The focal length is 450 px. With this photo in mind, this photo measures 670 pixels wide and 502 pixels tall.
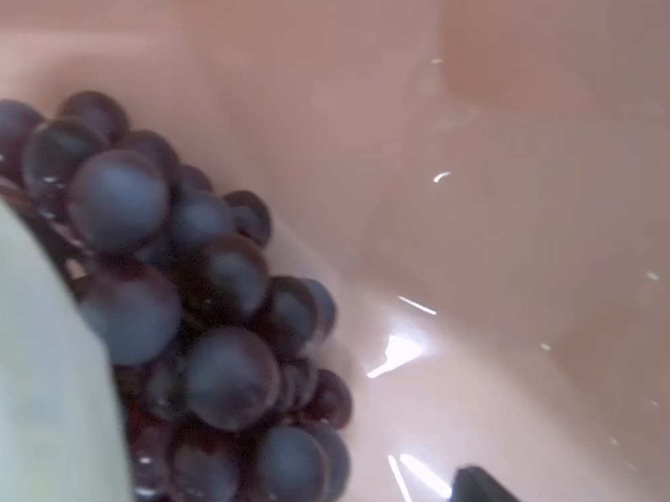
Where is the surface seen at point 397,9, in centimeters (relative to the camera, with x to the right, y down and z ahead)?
(1.3, -5.1, 10.5)

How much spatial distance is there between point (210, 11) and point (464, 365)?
0.380ft

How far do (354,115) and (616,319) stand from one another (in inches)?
3.43

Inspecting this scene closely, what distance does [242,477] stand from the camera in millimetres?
103

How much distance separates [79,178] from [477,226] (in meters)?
0.10

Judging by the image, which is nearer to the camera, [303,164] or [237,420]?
[237,420]

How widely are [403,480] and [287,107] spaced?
0.11 m

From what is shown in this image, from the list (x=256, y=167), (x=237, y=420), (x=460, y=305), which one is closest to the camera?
(x=237, y=420)

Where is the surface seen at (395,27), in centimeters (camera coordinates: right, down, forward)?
(1.3, -4.8, 10.7)

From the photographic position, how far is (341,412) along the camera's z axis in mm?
122

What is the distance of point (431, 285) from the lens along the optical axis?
137 millimetres

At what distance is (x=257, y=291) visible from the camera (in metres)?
0.10

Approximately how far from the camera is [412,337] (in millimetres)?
142

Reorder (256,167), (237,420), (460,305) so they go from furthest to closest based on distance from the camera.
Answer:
(460,305) → (256,167) → (237,420)

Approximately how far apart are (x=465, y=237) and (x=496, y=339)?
32mm

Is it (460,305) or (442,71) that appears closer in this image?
(442,71)

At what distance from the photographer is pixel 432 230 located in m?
0.13

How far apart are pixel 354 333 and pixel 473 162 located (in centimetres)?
5.5

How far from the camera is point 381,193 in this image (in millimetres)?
126

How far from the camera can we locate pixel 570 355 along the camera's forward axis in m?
0.14

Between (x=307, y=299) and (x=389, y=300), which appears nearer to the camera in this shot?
(x=307, y=299)

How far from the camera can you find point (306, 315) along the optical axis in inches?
4.25

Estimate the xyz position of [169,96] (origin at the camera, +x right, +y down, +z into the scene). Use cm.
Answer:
(-4.1, -3.6, 10.4)
